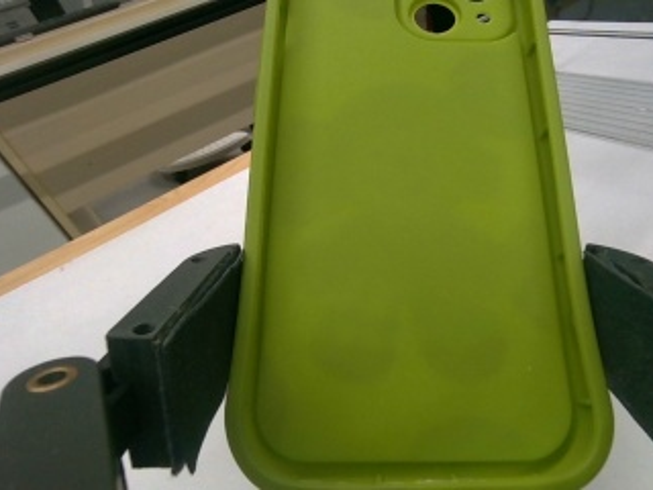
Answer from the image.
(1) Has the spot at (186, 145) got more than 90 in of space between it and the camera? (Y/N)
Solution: N
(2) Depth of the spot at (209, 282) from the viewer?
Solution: 3.2 in
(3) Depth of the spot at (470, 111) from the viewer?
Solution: 4.1 in
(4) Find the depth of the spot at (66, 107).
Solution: 48.9 in
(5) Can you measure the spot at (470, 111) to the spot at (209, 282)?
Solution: 2.8 in
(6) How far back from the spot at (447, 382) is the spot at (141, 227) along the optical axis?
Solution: 12.7 in
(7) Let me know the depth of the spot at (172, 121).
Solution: 54.6 in
